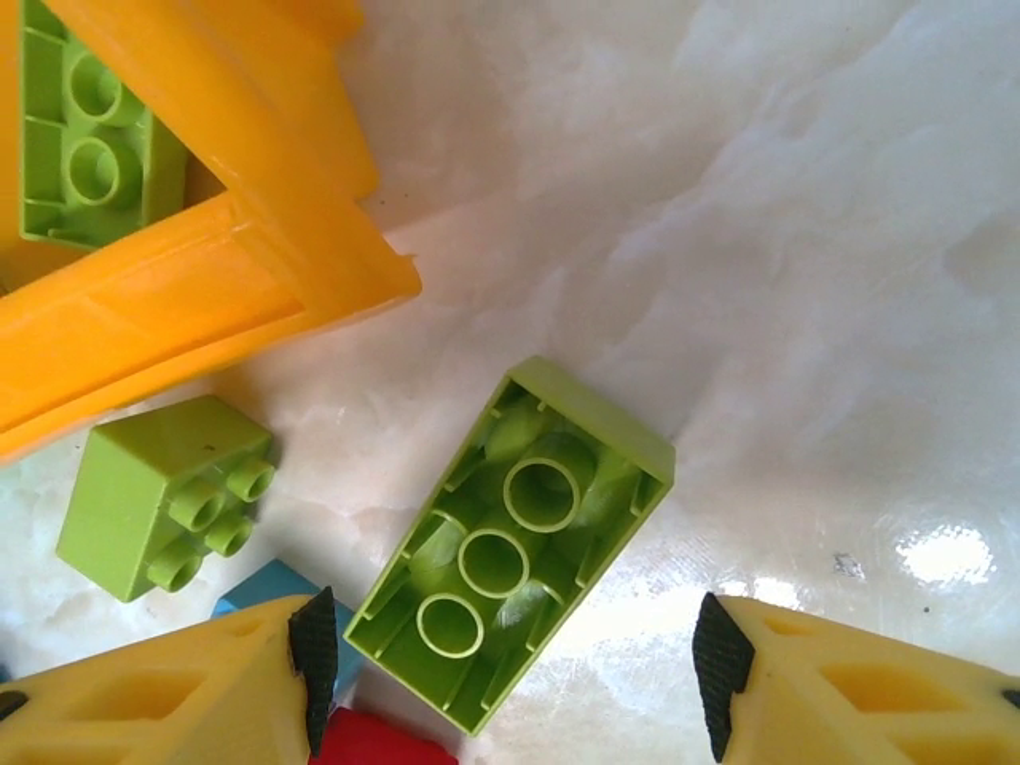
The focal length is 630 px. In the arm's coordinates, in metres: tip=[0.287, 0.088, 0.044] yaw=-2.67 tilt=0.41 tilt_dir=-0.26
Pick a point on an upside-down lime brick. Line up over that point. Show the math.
Upside-down lime brick: pixel (510, 564)
Going straight down, the gripper lands at: (538, 583)
Error right in the picture ≈ -0.005 m
Error up in the picture ≈ 0.001 m
Picture right, in the arm's axes = (cos(yaw), sin(yaw)) = (cos(-2.67), sin(-2.67)) = (-0.891, -0.454)
Picture up, in the arm's axes = (-sin(yaw), cos(yaw)) = (0.454, -0.891)
Move = error right × picture right + error up × picture up = -0.005 × (-0.891, -0.454) + 0.001 × (0.454, -0.891) = (0.005, 0.001) m
New position = tip + move = (0.287, 0.088) + (0.005, 0.001) = (0.292, 0.089) m
Distance to move = √(0.005² + 0.001²) = 0.005 m
Already lined up (within 0.02 m)? 0.005 < 0.02, so yes
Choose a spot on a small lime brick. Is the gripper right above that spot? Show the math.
Small lime brick: pixel (168, 494)
Going straight down, the gripper lands at: (538, 583)
Error right in the picture ≈ -0.068 m
Error up in the picture ≈ 0.011 m
Picture right, in the arm's axes = (cos(yaw), sin(yaw)) = (cos(-2.67), sin(-2.67)) = (-0.891, -0.454)
Picture up, in the arm's axes = (-sin(yaw), cos(yaw)) = (0.454, -0.891)
Move = error right × picture right + error up × picture up = -0.068 × (-0.891, -0.454) + 0.011 × (0.454, -0.891) = (0.066, 0.021) m
New position = tip + move = (0.287, 0.088) + (0.066, 0.021) = (0.353, 0.109) m
Distance to move = √(0.066² + 0.021²) = 0.069 m
Lined up (within 0.02 m)? 0.069 ≥ 0.02, so no
